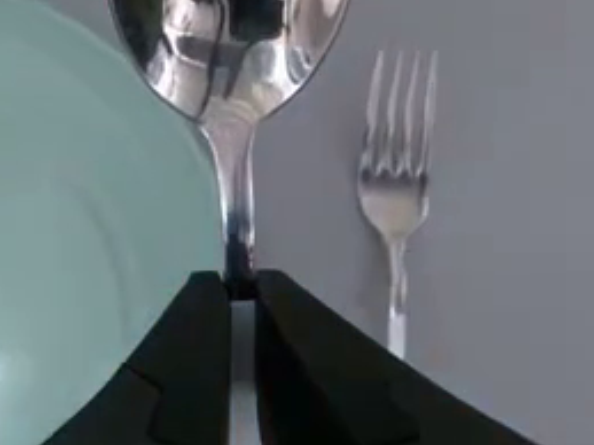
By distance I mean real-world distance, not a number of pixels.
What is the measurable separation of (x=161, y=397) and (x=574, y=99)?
0.872 feet

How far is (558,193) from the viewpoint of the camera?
288mm

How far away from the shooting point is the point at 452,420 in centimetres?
6.8

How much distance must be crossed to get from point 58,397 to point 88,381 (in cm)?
1.1

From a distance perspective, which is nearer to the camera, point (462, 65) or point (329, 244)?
point (329, 244)

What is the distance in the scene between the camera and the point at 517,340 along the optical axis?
27.2cm

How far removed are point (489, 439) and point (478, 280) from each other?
215 millimetres

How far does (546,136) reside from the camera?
29.4 centimetres

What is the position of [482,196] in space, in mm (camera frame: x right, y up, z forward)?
(66, 10, 284)

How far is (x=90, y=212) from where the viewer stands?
26.2 centimetres

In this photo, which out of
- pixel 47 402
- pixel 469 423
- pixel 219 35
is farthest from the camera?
pixel 47 402

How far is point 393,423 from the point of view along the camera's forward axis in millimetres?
66

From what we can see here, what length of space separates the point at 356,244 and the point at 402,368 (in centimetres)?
19.6

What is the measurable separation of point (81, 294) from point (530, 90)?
185 mm

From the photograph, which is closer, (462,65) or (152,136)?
(152,136)

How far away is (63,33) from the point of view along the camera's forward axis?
9.68 inches

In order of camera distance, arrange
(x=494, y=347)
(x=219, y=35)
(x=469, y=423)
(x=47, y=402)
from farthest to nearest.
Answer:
(x=494, y=347)
(x=47, y=402)
(x=219, y=35)
(x=469, y=423)

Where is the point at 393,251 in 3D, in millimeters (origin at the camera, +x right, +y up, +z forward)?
(33, -10, 273)

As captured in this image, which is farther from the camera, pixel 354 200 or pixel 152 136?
pixel 354 200

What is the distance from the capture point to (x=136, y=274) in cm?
25.8

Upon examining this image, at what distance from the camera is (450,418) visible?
6.8 cm

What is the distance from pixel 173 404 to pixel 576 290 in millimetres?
237

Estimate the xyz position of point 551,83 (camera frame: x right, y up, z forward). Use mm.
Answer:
(95, 53, 300)
